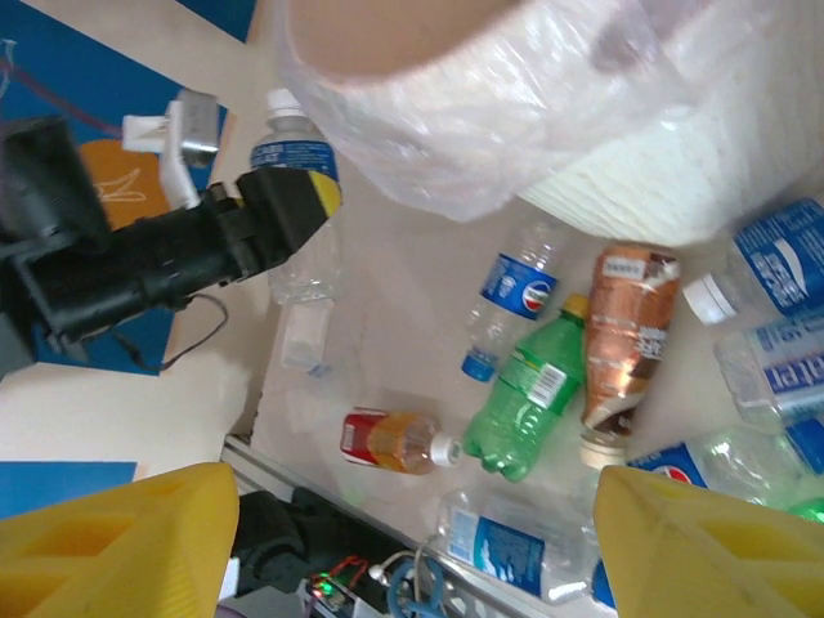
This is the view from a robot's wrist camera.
- Suppose a caption reads 'the orange bottle at pixel (407, 443) appears on the right side of the green bottle at pixel (542, 376)'. Is the caption correct?
- no
- Which way, right or left in the camera view, would the cap at pixel (704, 296) need to slide to close the horizontal gap with the green bottle at pixel (542, 376)?
- left
- Which side of the frame, left or right, would you cut away to lose the cap at pixel (704, 296) while keeping the orange bottle at pixel (407, 443)?
- right
